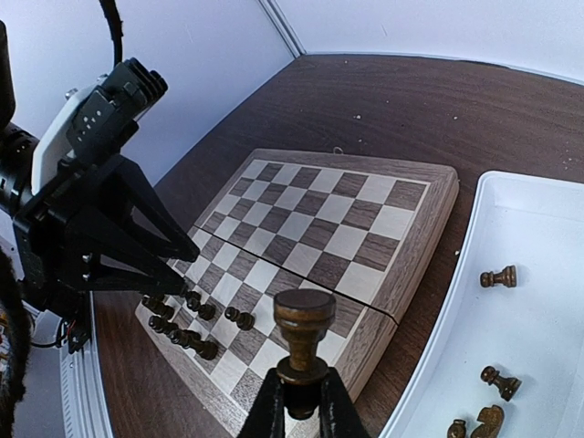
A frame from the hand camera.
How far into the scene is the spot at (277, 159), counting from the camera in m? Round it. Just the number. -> 0.40
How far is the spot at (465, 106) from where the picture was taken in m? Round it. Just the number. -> 0.32
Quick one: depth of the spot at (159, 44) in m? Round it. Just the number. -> 0.56
